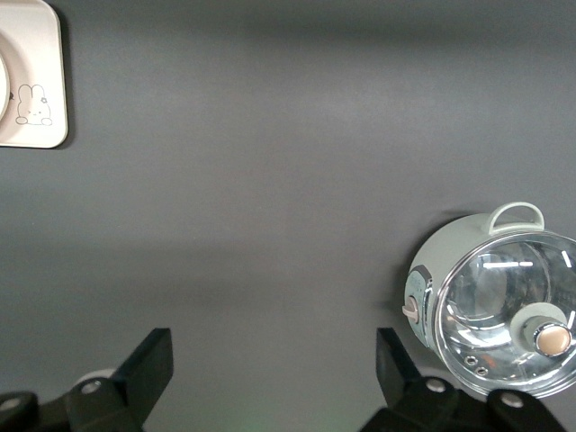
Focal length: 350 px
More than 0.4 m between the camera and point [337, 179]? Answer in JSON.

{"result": true}

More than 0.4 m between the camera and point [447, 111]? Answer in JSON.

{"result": true}

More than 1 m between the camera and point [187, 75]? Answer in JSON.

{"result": false}

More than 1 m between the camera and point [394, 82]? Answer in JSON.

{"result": false}

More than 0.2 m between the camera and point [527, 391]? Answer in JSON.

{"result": true}

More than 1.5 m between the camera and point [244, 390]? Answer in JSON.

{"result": false}

